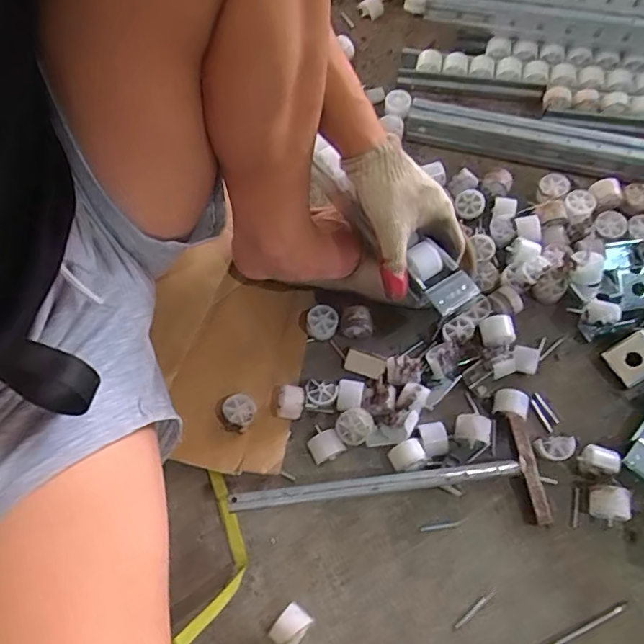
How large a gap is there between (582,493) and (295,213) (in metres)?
0.394

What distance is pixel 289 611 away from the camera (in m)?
0.486

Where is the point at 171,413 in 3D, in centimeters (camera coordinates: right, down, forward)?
(-14.2, 8.6, 50.7)

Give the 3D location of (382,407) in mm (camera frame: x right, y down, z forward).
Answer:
(64, 90, 566)

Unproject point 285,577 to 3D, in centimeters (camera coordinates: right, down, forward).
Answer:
(-3.5, 24.7, 52.1)

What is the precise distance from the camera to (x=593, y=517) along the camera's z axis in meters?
0.524

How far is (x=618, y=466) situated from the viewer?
0.515m

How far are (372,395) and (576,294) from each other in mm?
260

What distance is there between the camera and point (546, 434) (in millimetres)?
552

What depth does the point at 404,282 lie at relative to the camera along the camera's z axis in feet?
1.652

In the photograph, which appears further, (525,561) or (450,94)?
(450,94)

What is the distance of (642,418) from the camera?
0.571 m

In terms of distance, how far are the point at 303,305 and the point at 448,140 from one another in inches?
12.14

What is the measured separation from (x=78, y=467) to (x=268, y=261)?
0.859 feet

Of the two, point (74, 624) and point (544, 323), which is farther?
point (544, 323)

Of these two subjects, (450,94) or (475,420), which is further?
(450,94)

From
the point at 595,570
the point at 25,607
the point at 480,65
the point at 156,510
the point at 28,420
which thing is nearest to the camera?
the point at 25,607

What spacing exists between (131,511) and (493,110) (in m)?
0.679

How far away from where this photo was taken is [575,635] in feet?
1.597

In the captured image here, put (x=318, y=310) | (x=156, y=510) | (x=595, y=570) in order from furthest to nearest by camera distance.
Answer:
(x=318, y=310) > (x=595, y=570) > (x=156, y=510)

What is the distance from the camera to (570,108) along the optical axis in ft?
2.398

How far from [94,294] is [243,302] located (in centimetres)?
22.6

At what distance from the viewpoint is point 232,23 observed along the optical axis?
31.0cm
